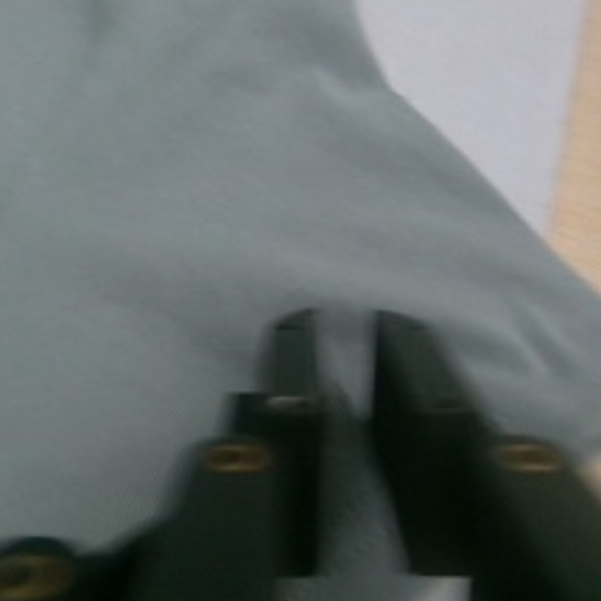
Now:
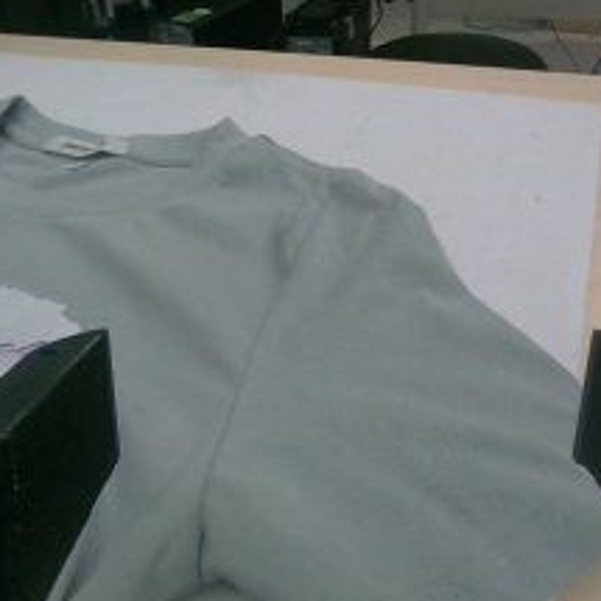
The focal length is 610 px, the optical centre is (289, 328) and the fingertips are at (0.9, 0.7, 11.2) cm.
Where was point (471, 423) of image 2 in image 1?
[369, 290]
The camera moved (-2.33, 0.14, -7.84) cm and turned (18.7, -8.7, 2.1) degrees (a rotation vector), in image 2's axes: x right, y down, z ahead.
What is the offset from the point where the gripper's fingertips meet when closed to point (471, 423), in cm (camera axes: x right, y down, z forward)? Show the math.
Match in image 1: (369, 290)
Lens distortion: small
Without the rotation = (369, 290) rotated by (-18.7, 8.7, -2.1) degrees = (473, 490)
Shift in y = 490 - 423 = 67 px
Pixels from centre = 490 - 328 = 162 px
Depth = (focal length * move down - pixels from centre * move ahead) / shift = (610 * 0.14 - 162 * (-7.84)) / 67 = (85.4 - (-1270.08)) / 67 = 1355.48 / 67 = 20.2 cm
Right of the camera = (x - centre x) * depth / focal length = (471 - 289) * 20.2 / 610 = 6.0 cm
Down from the camera = (y - centre y) * depth / focal length = (423 - 328) * 20.2 / 610 = 3.1 cm
Offset = (right, down, depth) - fingertips = (6.0, 3.1, 20.2) - (0.9, 0.7, 11.2) = (5.1, 2.4, 9.0) cm
Between the fingers? no
